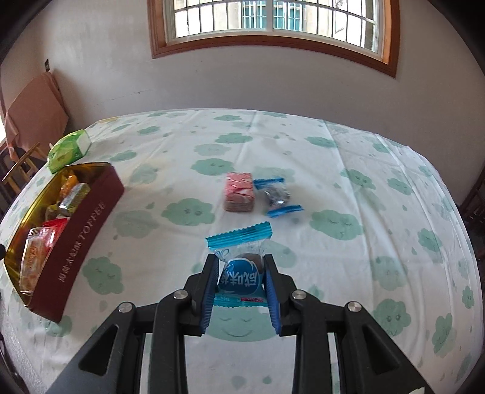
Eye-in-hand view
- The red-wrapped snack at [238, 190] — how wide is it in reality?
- 3.3 centimetres wide.
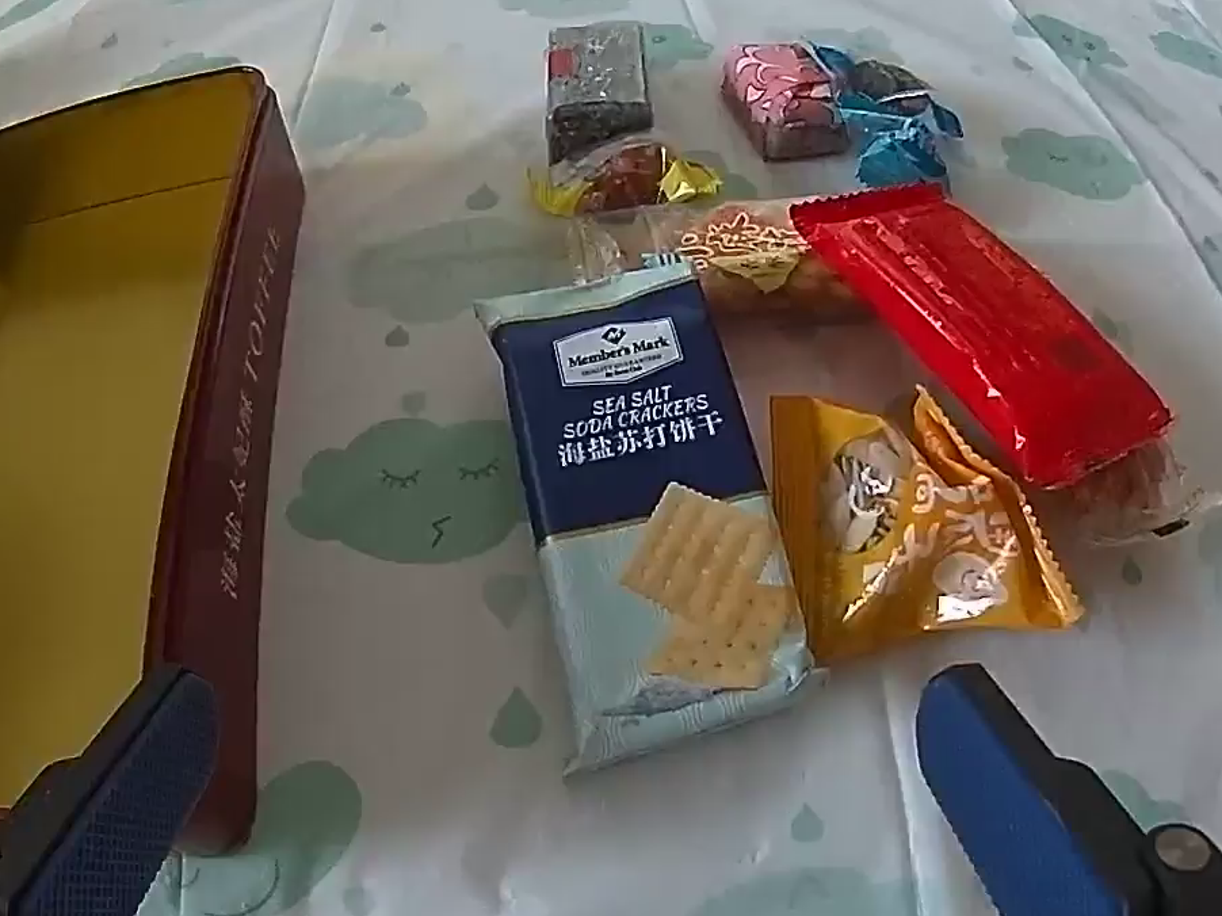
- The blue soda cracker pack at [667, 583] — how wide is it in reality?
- 5.4 centimetres wide.
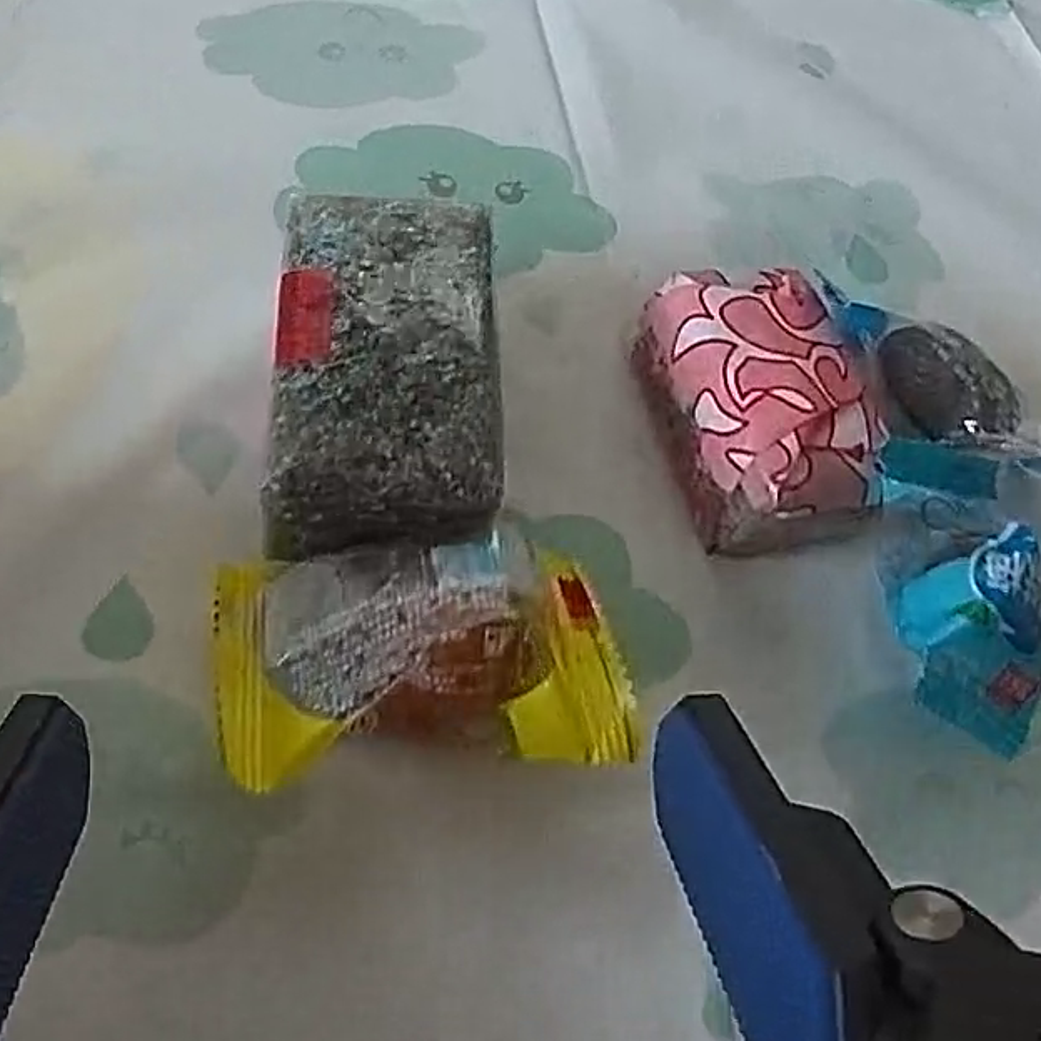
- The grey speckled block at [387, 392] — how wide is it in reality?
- 3.5 centimetres wide.
